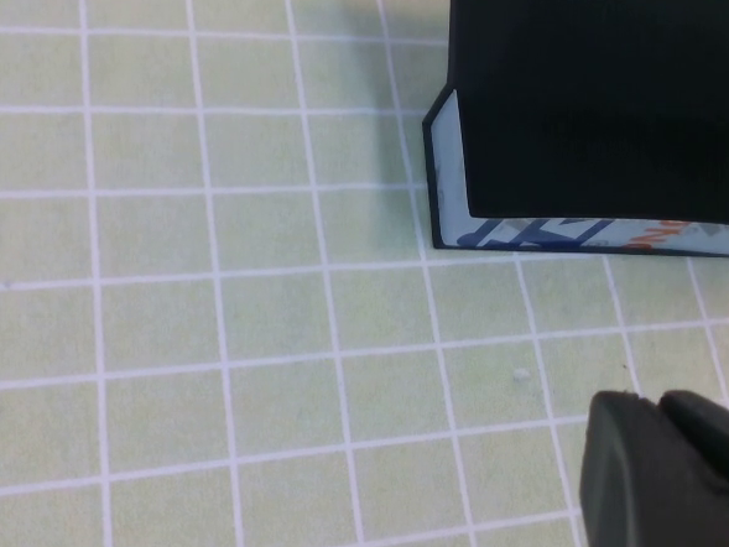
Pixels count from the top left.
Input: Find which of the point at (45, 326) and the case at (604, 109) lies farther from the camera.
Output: case at (604, 109)
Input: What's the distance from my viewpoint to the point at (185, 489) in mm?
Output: 290
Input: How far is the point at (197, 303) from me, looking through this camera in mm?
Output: 315
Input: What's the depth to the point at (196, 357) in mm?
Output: 307
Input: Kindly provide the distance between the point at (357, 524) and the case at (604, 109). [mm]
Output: 220
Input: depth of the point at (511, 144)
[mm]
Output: 338
